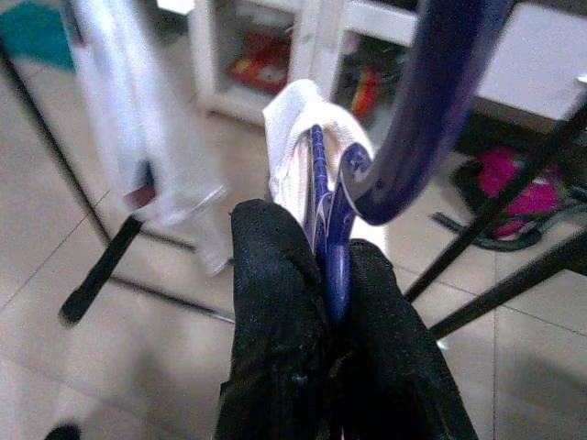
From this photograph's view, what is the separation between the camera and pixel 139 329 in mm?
805

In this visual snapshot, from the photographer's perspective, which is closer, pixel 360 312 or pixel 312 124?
pixel 360 312

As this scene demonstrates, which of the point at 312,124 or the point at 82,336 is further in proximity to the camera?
the point at 82,336

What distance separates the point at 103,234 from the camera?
2.733 ft

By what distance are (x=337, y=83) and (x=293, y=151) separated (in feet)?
2.982

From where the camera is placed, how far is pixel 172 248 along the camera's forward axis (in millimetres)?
898

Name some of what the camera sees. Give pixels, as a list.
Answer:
- blue hanger [418,129]

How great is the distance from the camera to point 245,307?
62 mm

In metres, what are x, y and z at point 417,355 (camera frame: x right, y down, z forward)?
(0.020, 0.022, 0.059)

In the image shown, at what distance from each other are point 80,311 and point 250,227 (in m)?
0.881

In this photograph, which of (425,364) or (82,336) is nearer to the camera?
(425,364)

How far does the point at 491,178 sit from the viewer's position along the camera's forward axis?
3.160 ft

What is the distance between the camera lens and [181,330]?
811mm

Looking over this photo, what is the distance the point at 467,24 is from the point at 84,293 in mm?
927

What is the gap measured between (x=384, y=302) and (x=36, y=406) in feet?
2.966

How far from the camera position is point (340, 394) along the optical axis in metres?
0.061

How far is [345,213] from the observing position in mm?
70

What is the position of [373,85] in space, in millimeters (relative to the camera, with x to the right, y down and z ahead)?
(216, -351, 969)
